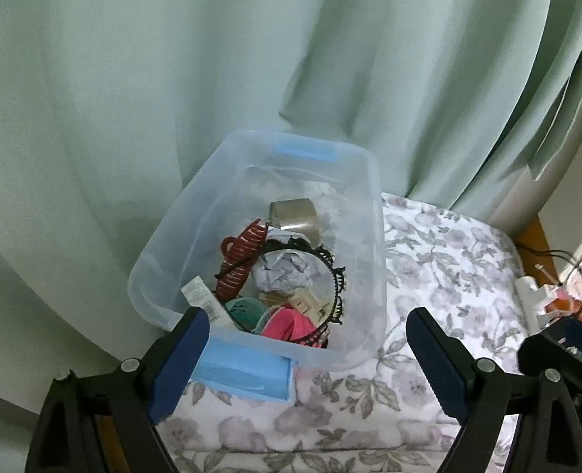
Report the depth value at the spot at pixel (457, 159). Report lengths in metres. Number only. 0.406
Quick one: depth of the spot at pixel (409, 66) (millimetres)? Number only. 320
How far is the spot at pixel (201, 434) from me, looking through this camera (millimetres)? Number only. 233
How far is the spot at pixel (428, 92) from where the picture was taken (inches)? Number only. 14.4
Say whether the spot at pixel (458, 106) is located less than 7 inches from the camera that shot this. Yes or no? No.
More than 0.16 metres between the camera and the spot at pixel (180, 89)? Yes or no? Yes.
